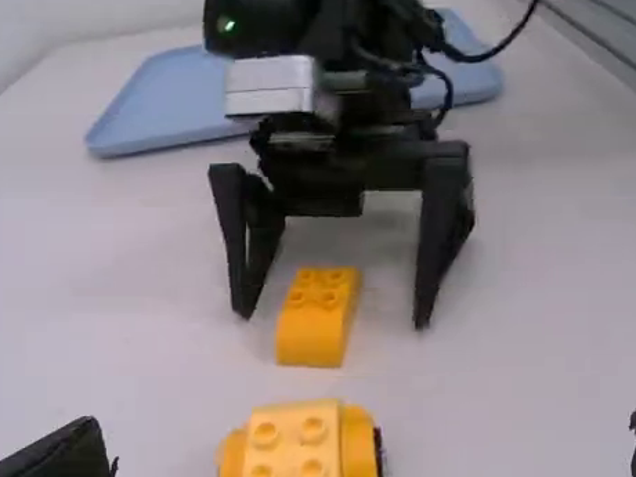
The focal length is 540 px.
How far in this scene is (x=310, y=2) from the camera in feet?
0.98

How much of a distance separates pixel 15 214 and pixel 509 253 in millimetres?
372

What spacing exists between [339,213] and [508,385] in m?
0.14

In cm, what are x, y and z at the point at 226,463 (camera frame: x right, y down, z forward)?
(-3.1, 7.8, 18.7)

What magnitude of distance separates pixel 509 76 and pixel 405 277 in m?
0.30

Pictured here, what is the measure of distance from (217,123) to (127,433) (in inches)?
12.84

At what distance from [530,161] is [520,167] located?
12 mm

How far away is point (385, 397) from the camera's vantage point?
239 millimetres

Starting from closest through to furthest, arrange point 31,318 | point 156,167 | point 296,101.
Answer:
1. point 296,101
2. point 31,318
3. point 156,167

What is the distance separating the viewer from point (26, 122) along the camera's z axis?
60.9cm

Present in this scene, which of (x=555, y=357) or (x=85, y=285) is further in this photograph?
(x=85, y=285)

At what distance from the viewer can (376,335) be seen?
27.0 centimetres

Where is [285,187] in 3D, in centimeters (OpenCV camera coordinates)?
(-1.8, -2.9, 31.2)

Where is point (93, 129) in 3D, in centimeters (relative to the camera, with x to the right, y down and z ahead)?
(-21.0, -10.3, 53.0)

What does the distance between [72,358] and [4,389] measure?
34 millimetres

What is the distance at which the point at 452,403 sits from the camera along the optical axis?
9.03 inches

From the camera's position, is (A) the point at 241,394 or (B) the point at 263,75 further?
(A) the point at 241,394

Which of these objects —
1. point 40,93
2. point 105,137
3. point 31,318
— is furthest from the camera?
point 40,93

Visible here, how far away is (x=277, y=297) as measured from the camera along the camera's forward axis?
30.6 cm

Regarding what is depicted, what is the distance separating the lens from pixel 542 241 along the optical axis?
0.30 metres

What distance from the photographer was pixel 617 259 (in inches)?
11.06

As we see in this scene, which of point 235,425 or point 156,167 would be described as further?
point 156,167

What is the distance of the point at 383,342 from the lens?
0.27 m
